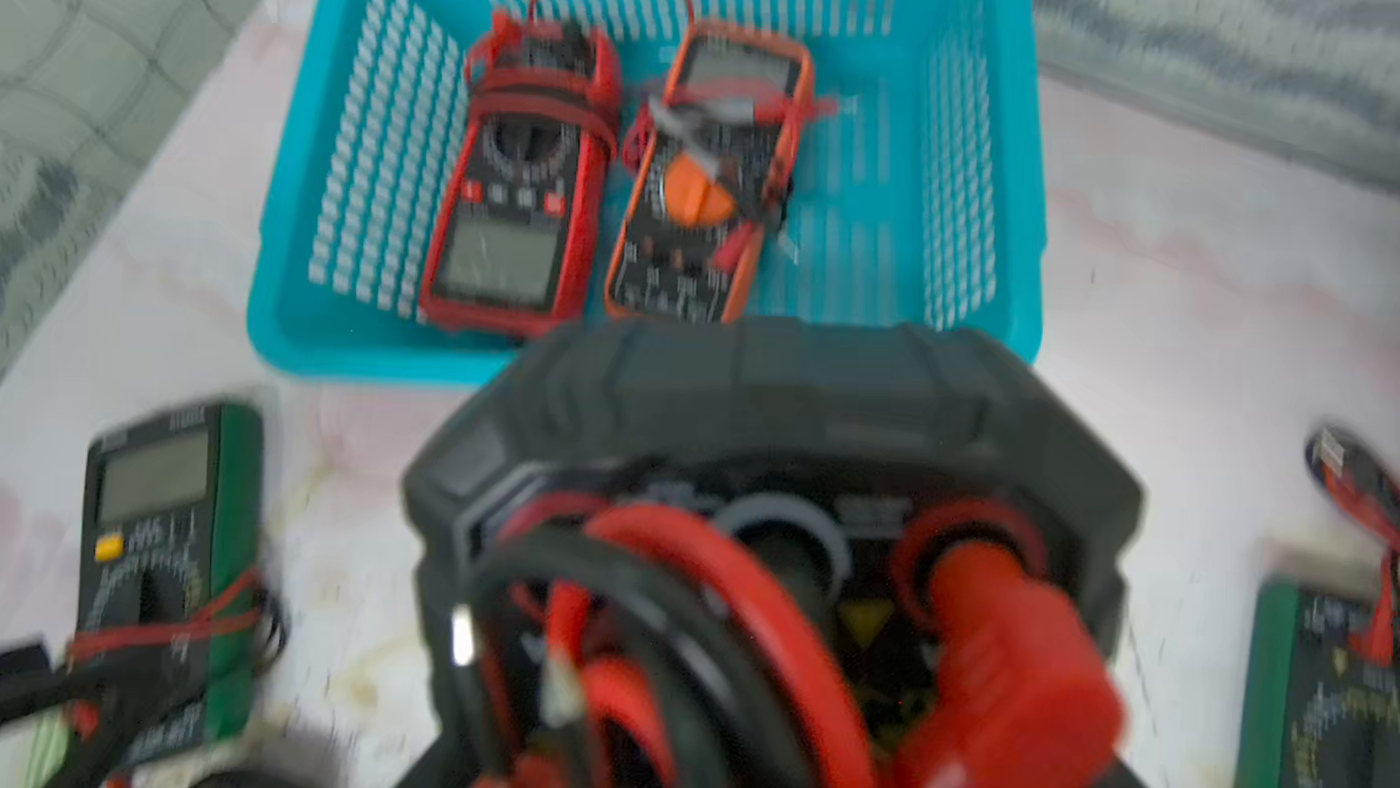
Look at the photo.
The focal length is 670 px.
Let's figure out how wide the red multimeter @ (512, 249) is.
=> 8.0 centimeters
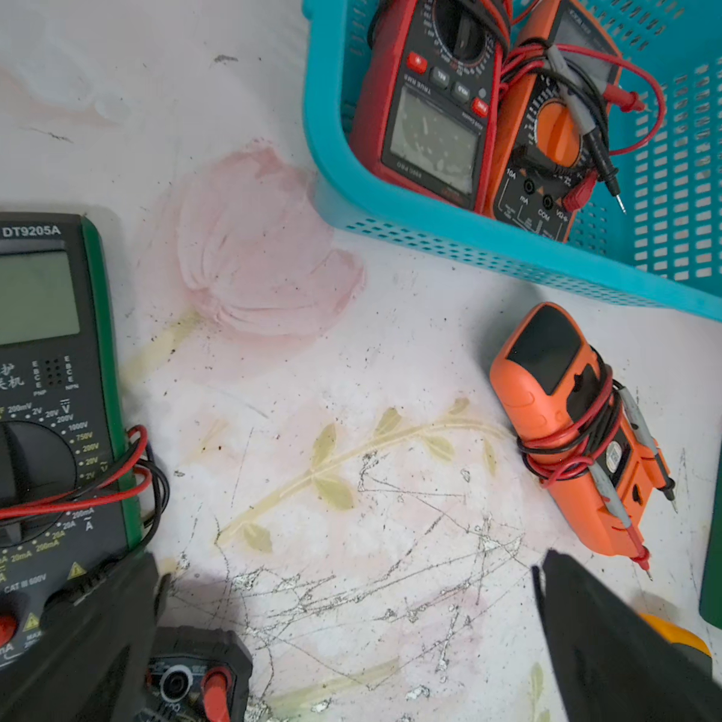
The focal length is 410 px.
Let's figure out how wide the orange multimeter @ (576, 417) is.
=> 8.8 centimeters
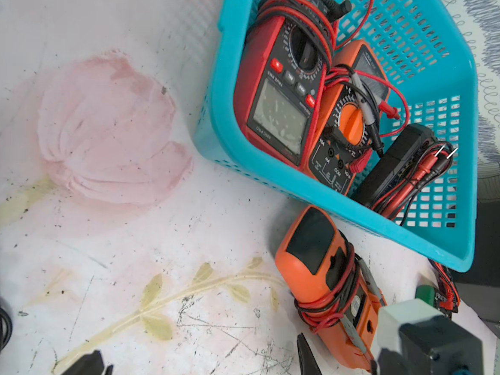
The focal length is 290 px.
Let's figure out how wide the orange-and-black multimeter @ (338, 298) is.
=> 8.7 centimeters
